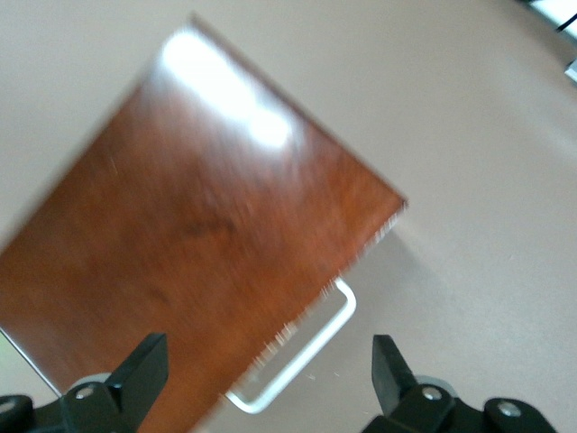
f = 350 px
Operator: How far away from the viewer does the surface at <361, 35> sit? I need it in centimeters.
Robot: 51.0cm
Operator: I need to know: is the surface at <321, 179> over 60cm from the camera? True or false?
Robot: false
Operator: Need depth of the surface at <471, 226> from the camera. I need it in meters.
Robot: 0.478m
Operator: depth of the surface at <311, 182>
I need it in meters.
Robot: 0.298m
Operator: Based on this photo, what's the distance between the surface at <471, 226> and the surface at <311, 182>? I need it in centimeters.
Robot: 29.5cm
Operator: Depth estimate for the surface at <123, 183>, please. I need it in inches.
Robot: 12.6in
